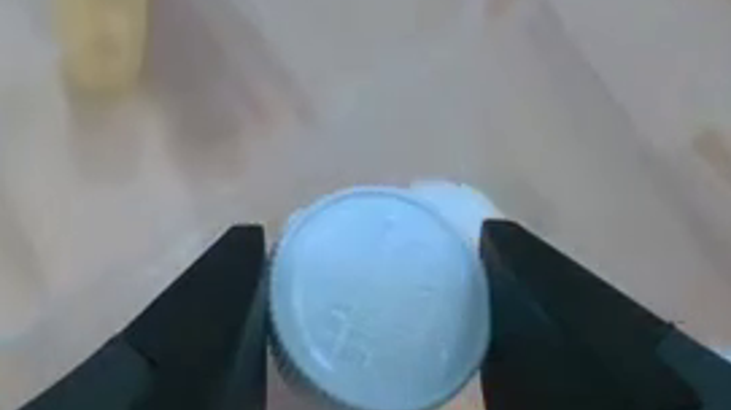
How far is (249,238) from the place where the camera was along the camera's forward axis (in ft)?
0.333

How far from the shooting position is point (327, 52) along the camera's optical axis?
263 mm

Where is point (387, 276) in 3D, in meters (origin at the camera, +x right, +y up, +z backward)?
(0.002, -0.008, -0.104)

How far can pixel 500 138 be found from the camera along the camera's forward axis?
0.266 meters

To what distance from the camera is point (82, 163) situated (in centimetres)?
23.1

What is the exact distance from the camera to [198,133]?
243mm

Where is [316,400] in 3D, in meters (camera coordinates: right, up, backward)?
(-0.006, -0.022, -0.102)

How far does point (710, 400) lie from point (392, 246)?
4.5 centimetres

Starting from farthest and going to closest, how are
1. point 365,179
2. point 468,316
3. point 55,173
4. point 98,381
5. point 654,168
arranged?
point 654,168 → point 365,179 → point 55,173 → point 468,316 → point 98,381

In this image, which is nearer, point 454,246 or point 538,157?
point 454,246

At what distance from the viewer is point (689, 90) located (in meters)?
0.290

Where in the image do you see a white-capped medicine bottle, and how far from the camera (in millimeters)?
(378, 306), 103 millimeters

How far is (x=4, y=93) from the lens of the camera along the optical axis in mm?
233

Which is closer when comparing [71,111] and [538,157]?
[71,111]

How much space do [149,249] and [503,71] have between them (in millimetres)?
122

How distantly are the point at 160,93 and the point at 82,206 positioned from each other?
4.1cm

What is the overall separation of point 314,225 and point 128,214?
0.448ft

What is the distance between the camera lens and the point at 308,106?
25.5 cm
